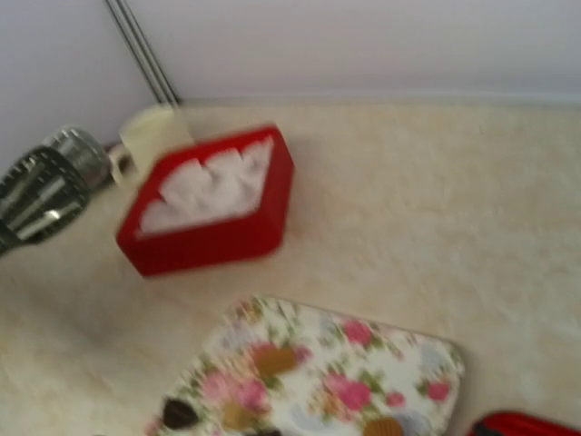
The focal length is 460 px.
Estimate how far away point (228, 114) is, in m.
0.810
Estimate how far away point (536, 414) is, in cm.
26.9
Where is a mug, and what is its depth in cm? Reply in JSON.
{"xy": [158, 129], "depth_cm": 64.4}
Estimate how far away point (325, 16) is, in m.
0.650
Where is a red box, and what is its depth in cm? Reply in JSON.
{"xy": [247, 236], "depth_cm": 46.4}
